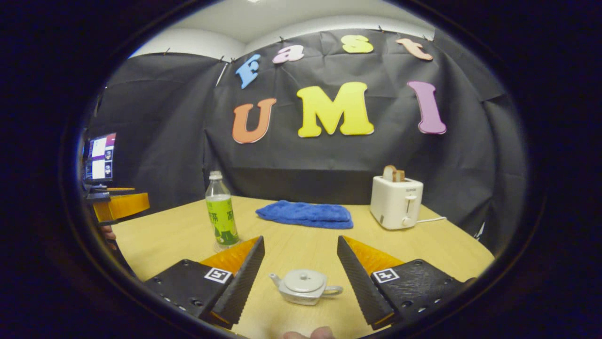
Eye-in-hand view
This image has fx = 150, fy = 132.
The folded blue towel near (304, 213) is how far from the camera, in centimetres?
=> about 52.8 centimetres
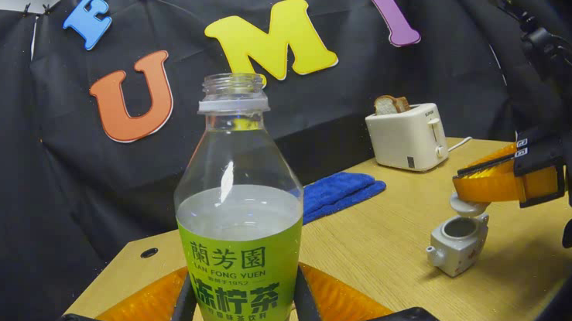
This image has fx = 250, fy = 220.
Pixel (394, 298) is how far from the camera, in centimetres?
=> about 20.1 centimetres
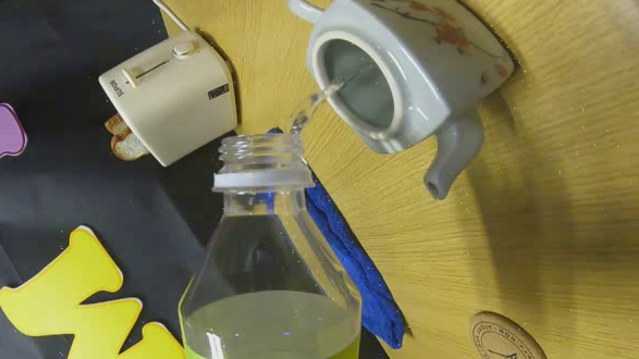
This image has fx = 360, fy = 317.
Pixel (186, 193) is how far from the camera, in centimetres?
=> about 56.3 centimetres
